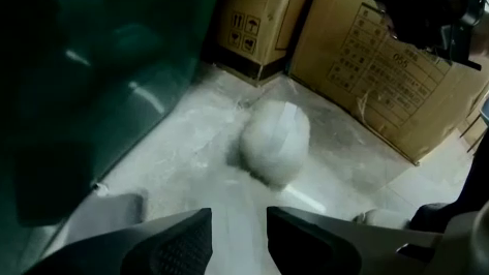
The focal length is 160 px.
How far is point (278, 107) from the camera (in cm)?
28.7
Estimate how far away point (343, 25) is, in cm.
33.6
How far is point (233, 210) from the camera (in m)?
0.233
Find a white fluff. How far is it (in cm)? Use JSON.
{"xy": [287, 150], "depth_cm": 23.1}
